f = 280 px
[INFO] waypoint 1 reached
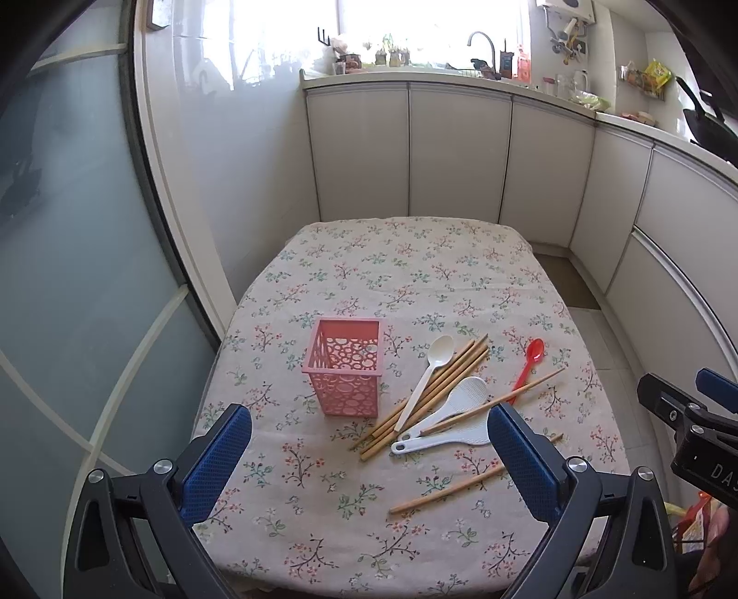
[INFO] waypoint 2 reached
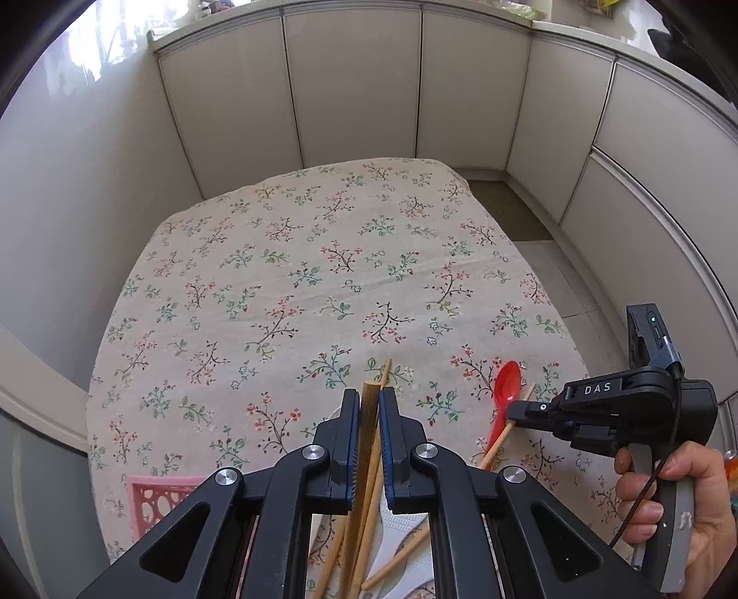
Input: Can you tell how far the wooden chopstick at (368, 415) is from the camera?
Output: 11.7cm
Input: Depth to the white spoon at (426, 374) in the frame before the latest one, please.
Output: 36.4cm
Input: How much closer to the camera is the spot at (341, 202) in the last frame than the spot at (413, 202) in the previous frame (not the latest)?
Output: 71.3cm
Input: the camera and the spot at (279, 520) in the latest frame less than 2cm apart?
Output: no
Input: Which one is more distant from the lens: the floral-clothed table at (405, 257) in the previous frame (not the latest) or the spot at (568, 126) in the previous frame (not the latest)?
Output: the spot at (568, 126) in the previous frame (not the latest)
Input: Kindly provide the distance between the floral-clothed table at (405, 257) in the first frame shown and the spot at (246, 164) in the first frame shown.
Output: 49.6cm
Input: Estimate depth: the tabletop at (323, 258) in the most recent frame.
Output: 35.7cm
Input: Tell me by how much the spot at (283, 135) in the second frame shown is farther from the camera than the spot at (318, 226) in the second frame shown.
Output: 36.3cm
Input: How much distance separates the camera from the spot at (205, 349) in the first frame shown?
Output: 41.0cm
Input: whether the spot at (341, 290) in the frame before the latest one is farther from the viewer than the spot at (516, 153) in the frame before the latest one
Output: no
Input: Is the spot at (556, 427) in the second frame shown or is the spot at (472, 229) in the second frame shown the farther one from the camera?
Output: the spot at (472, 229) in the second frame shown
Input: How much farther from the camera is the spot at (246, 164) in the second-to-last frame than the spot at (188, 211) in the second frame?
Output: 18.3cm
